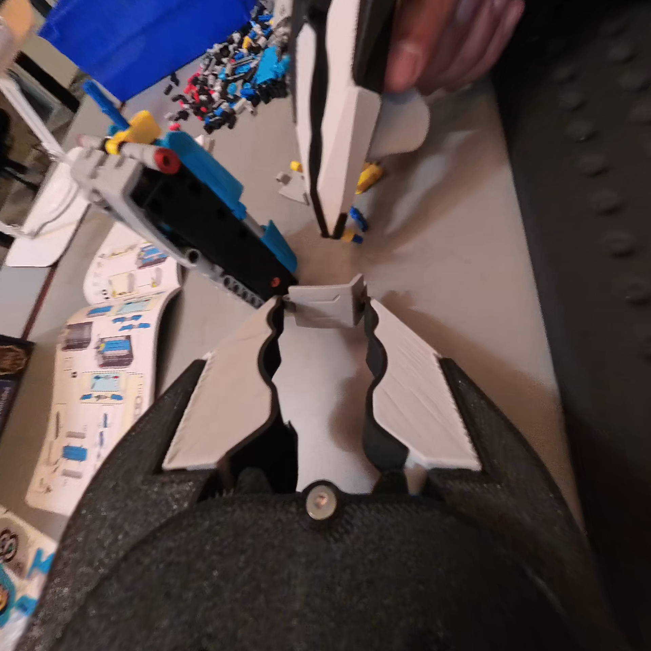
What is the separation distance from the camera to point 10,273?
40.8 cm

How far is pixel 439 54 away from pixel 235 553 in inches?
8.29

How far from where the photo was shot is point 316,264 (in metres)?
0.196

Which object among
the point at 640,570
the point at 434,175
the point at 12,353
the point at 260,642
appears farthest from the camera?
the point at 12,353

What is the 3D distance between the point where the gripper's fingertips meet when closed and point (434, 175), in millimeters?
115

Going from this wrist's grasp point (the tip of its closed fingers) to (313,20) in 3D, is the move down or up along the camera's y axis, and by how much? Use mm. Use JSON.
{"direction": "up", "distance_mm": 137}

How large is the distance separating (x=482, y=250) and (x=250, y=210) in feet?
0.622

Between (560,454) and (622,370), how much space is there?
4.1 cm

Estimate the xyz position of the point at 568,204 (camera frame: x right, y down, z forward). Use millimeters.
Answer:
(114, -57, 128)

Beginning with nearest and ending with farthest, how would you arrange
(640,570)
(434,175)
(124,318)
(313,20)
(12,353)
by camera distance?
1. (640,570)
2. (313,20)
3. (434,175)
4. (124,318)
5. (12,353)

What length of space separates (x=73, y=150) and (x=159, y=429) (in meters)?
0.635

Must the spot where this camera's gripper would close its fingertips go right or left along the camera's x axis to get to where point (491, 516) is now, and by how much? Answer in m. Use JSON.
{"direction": "right", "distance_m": 0.032}

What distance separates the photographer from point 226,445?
0.214ft

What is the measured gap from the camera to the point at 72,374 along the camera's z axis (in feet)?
0.805

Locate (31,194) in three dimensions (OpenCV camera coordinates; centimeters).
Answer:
(-252.8, -112.3, 234.7)

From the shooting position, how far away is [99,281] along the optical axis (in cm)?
27.7

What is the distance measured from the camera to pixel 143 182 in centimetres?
10.4

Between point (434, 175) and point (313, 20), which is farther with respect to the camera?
point (434, 175)

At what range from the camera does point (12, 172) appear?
183.0 centimetres

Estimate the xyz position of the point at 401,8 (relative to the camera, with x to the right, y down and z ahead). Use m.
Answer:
(0.031, -0.129, 0.111)

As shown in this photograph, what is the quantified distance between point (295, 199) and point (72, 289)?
0.297 metres

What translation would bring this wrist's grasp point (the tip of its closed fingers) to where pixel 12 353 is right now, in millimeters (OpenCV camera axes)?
(-336, 45, 140)

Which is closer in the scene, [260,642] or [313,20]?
[260,642]

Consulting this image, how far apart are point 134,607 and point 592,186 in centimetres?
20.2

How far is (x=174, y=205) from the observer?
112 millimetres

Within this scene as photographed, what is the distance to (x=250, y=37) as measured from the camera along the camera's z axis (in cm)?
33.1

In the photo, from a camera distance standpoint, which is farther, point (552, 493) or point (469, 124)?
point (469, 124)
